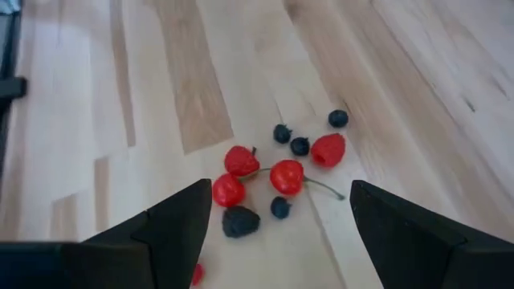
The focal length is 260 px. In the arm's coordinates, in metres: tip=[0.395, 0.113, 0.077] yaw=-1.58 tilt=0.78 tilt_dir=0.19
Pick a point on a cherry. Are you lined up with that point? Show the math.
Cherry: at (286, 174)
Going straight down, the gripper lands at: (296, 217)
Offset right in the picture ≈ -0.005 m
Offset up in the picture ≈ 0.027 m
Picture right, in the arm's axes = (cos(yaw), sin(yaw)) = (cos(-1.58), sin(-1.58)) = (-0.009, -1.000)
Picture up, in the arm's axes = (-sin(yaw), cos(yaw)) = (1.000, -0.009)
Move = offset right * picture right + offset up * picture up = -0.005 * (-0.009, -1.000) + 0.027 * (1.000, -0.009) = (0.027, 0.005) m
New position = tip + move = (0.395, 0.113) + (0.027, 0.005) = (0.422, 0.118) m
Distance to move = sqrt(0.027^2 + 0.005^2) = 0.027 m
Lined up (within 0.02 m)? 0.027 >= 0.02, so no
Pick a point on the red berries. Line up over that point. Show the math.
Red berries: at (241, 160)
Going straight down, the gripper lands at: (296, 217)
Offset right in the picture ≈ -0.037 m
Offset up in the picture ≈ 0.040 m
Picture right, in the arm's axes = (cos(yaw), sin(yaw)) = (cos(-1.58), sin(-1.58)) = (-0.009, -1.000)
Picture up, in the arm's axes = (-sin(yaw), cos(yaw)) = (1.000, -0.009)
Move = offset right * picture right + offset up * picture up = -0.037 * (-0.009, -1.000) + 0.040 * (1.000, -0.009) = (0.040, 0.037) m
New position = tip + move = (0.395, 0.113) + (0.040, 0.037) = (0.435, 0.150) m
Distance to move = sqrt(0.040^2 + 0.037^2) = 0.054 m
Already lined up (within 0.02 m)? 0.054 >= 0.02, so no
